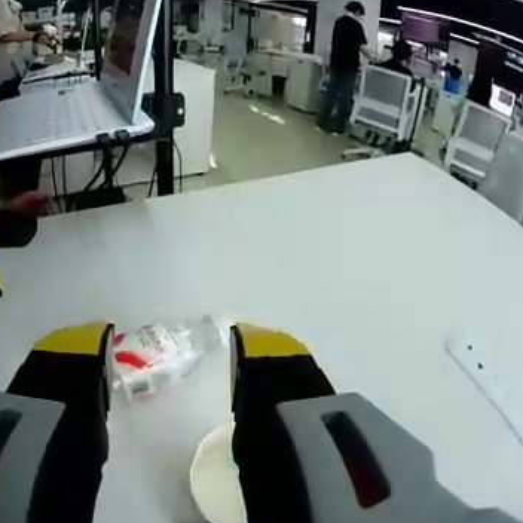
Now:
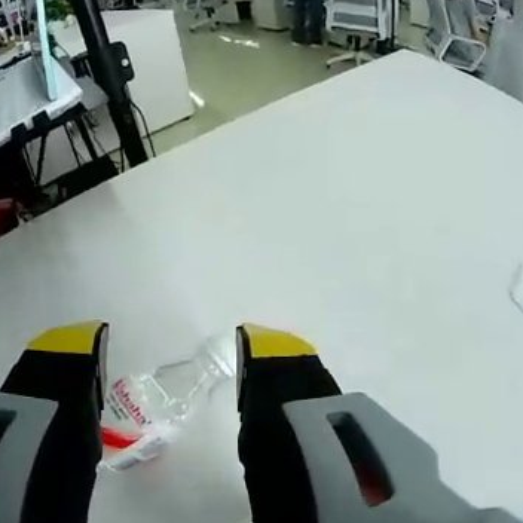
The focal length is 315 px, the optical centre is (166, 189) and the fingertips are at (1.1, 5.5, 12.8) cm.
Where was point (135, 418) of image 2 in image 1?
[155, 347]
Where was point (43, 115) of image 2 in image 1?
[125, 132]
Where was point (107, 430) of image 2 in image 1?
[126, 351]
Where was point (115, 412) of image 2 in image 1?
[140, 338]
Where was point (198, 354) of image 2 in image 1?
[201, 323]
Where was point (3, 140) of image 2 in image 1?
[88, 141]
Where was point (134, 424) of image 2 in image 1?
[153, 351]
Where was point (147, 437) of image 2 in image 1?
[161, 365]
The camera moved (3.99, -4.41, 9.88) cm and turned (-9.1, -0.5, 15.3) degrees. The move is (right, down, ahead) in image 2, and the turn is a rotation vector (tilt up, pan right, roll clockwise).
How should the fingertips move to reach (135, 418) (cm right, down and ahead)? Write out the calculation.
Same point in image 1: (155, 347)
Lens distortion: too large to triangulate
Estimated depth ~ 14.3 cm
Right of the camera ~ -1.8 cm
Down from the camera ~ 13.0 cm
From the fingertips = (right, down, depth) - fingertips = (-1.8, 13.0, 14.3) - (1.1, 5.5, 12.8) = (-2.9, 7.5, 1.5) cm
Between the fingers? no
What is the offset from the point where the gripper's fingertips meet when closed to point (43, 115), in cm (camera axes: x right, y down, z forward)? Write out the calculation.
Same point in image 1: (125, 132)
Lens distortion: too large to triangulate
Estimated depth ~ 26.9 cm
Right of the camera ~ -11.4 cm
Down from the camera ~ -6.9 cm
From the fingertips = (right, down, depth) - fingertips = (-11.4, -6.9, 26.9) - (1.1, 5.5, 12.8) = (-12.5, -12.4, 14.1) cm
Between the fingers? no
